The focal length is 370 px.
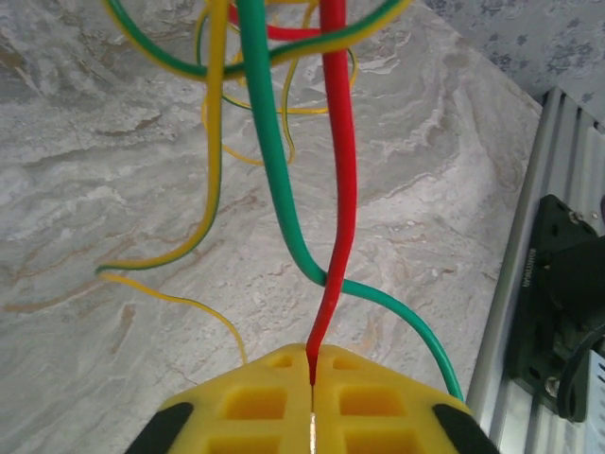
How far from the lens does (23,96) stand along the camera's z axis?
204mm

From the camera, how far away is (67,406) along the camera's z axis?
0.159 metres

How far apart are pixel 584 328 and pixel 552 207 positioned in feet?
0.392

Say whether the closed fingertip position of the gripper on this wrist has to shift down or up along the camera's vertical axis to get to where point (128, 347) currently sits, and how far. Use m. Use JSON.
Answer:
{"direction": "down", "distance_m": 0.023}

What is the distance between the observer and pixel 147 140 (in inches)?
8.81

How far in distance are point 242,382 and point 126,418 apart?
0.426 ft

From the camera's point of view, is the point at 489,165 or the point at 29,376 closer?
the point at 29,376

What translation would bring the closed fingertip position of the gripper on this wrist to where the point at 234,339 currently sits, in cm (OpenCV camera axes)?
(-4.0, 2.5, 10.6)

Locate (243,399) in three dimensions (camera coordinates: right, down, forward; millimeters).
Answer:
(-12, 33, 72)

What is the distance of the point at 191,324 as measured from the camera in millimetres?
193

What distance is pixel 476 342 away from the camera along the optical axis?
264 millimetres

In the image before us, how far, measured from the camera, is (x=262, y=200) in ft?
0.785

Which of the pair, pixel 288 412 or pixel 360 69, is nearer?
pixel 288 412

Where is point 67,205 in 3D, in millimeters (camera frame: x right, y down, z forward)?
(-125, -11, 191)

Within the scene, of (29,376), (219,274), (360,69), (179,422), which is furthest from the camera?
(360,69)

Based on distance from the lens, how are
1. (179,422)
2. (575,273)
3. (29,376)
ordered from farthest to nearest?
(575,273), (29,376), (179,422)

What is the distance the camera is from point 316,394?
0.221ft

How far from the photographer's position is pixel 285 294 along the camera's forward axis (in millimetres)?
220

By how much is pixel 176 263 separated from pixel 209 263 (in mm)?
18

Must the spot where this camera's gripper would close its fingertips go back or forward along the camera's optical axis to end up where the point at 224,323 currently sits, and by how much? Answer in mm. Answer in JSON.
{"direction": "forward", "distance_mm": 106}

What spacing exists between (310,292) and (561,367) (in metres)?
0.205

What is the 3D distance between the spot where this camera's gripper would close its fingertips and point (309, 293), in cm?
13.4

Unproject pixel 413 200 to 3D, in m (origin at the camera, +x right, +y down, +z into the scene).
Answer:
(0.085, -0.022, 0.295)

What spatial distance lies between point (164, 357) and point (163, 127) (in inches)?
5.43

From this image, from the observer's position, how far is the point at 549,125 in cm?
44.0

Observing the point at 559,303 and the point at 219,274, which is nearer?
the point at 219,274

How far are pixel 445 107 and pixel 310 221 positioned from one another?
0.697 feet
